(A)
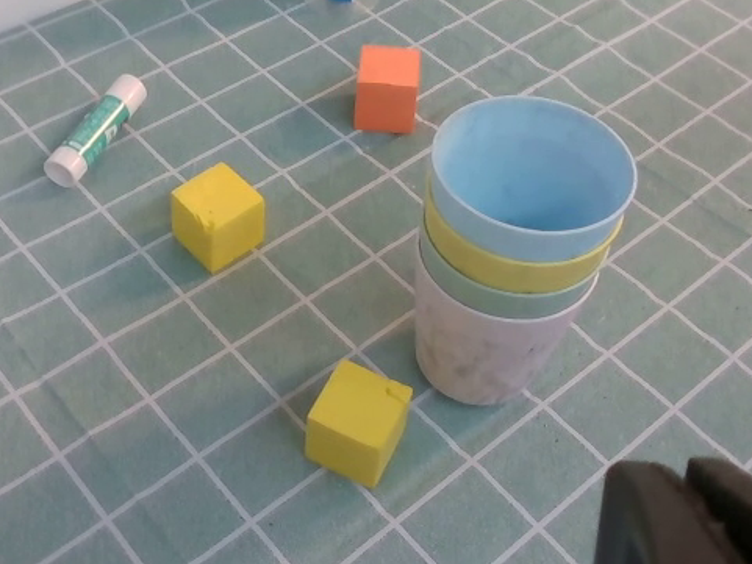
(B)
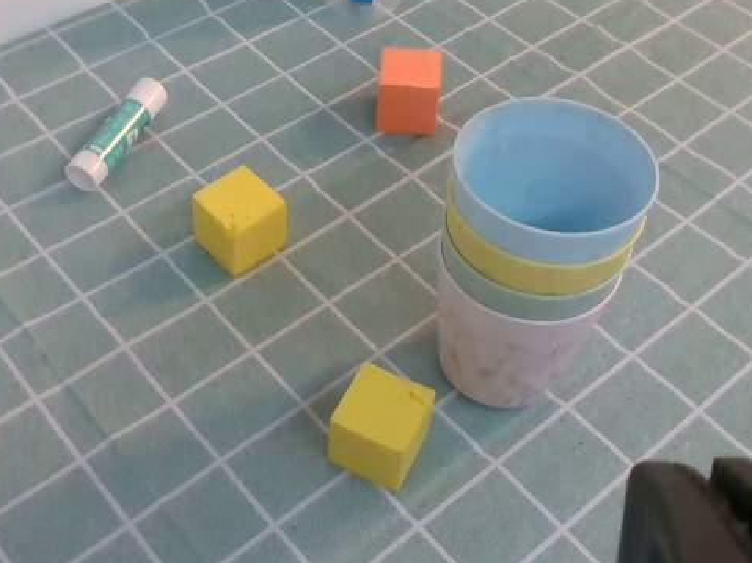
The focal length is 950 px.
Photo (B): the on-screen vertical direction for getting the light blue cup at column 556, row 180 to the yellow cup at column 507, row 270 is down
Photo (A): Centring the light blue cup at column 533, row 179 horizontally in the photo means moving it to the left.
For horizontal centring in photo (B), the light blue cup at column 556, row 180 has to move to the left.
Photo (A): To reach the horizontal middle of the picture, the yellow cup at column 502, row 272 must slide left.
